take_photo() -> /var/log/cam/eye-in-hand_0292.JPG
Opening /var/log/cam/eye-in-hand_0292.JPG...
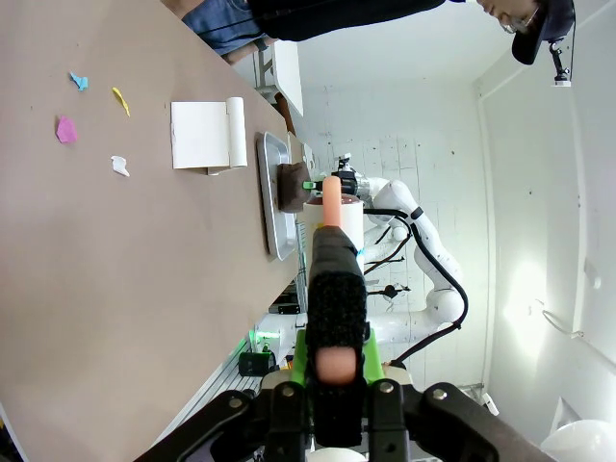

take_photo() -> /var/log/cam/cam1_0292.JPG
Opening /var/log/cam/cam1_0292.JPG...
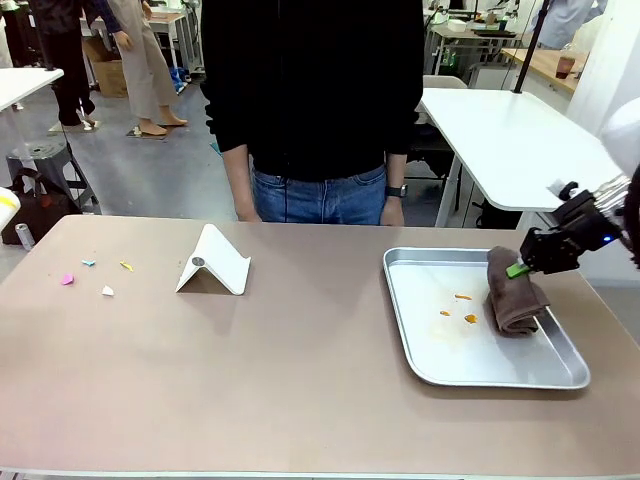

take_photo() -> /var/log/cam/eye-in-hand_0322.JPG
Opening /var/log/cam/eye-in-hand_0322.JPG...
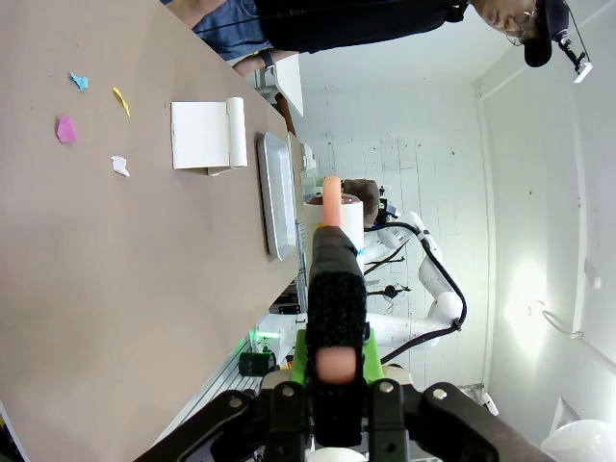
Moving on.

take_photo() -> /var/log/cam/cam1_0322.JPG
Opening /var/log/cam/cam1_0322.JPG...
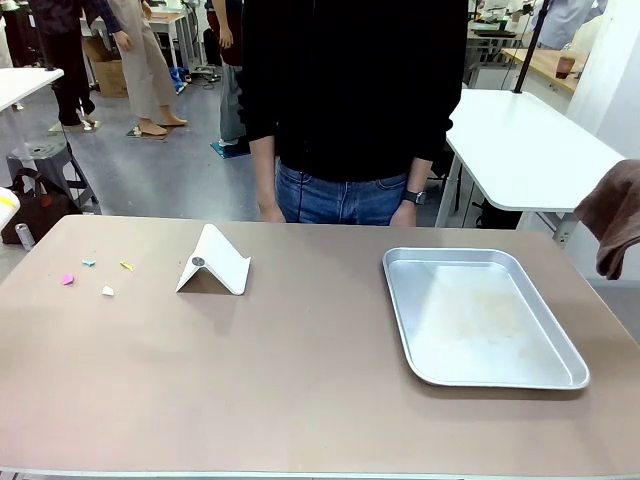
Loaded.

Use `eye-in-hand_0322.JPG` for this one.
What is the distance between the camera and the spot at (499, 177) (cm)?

Depth: 325.1 centimetres.

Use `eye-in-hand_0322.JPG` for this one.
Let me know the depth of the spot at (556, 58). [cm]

The spot at (556, 58) sits about 179.1 centimetres away.

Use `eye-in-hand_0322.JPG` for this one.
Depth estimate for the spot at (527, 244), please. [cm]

Maybe 271.5 centimetres.

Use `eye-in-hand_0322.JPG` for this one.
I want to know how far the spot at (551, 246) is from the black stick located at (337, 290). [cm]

My estimate is 291.2 centimetres.

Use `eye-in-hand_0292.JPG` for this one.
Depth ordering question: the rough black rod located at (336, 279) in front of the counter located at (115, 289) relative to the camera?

Yes.

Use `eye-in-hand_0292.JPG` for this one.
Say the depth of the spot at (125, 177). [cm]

The depth is 36.4 centimetres.

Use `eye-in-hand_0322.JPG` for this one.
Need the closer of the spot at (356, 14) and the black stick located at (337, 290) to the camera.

Closer: the black stick located at (337, 290)

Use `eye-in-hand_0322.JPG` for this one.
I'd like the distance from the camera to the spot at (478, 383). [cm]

Around 375.7 centimetres.

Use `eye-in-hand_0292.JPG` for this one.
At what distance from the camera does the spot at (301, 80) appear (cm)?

I'd say 371.6 centimetres.

